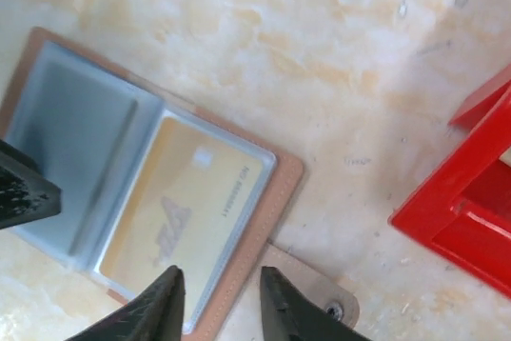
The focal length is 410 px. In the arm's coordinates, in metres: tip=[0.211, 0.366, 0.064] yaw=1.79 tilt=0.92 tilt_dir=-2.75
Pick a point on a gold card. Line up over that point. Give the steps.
Gold card: at (185, 210)
Where the gripper would land: (247, 265)
Error right in the image ≈ -0.028 m
Error up in the image ≈ 0.025 m
Image right, in the arm's axes = (cos(yaw), sin(yaw)) = (cos(1.79), sin(1.79)) = (-0.217, 0.976)
Image up, in the arm's axes = (-sin(yaw), cos(yaw)) = (-0.976, -0.217)
Move = error right × image right + error up × image up = -0.028 × (-0.217, 0.976) + 0.025 × (-0.976, -0.217) = (-0.018, -0.033) m
Goal = tip + move = (0.211, 0.366) + (-0.018, -0.033) = (0.193, 0.333) m
Length of the move = √((-0.018)² + (-0.033)²) = 0.038 m
Lined up already (within 0.02 m)? 0.038 ≥ 0.02, so no
